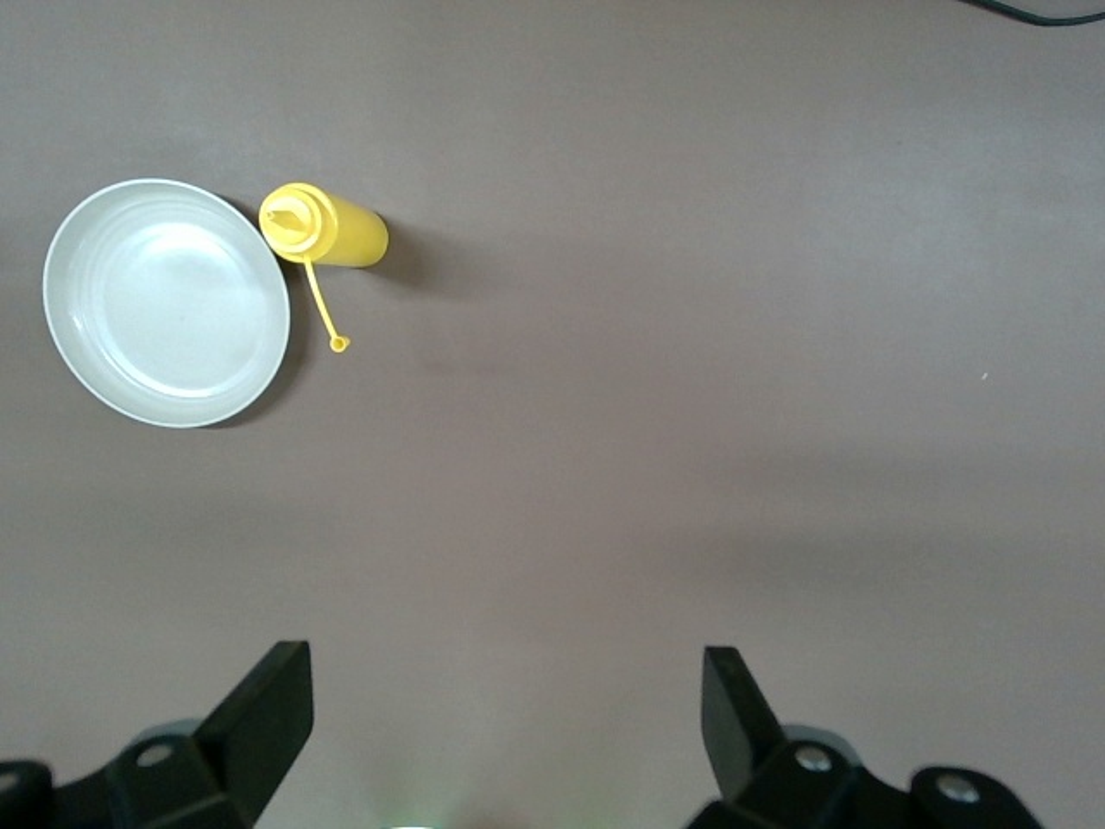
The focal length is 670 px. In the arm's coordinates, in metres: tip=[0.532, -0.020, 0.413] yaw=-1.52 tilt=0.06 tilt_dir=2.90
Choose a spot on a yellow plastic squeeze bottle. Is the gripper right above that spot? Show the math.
Yellow plastic squeeze bottle: at (308, 223)
Going straight down, the gripper lands at: (547, 403)
Offset right in the picture ~ -0.139 m
Offset up in the picture ~ 0.134 m
Picture right, in the arm's axes = (cos(yaw), sin(yaw)) = (cos(-1.52), sin(-1.52)) = (0.051, -0.999)
Picture up, in the arm's axes = (-sin(yaw), cos(yaw)) = (0.999, 0.051)
Move = offset right * picture right + offset up * picture up = -0.139 * (0.051, -0.999) + 0.134 * (0.999, 0.051) = (0.127, 0.146) m
New position = tip + move = (0.532, -0.020) + (0.127, 0.146) = (0.659, 0.126) m
Length of the move = sqrt(0.127**2 + 0.146**2) = 0.194 m
Lined up (within 0.02 m)? 0.194 >= 0.02, so no
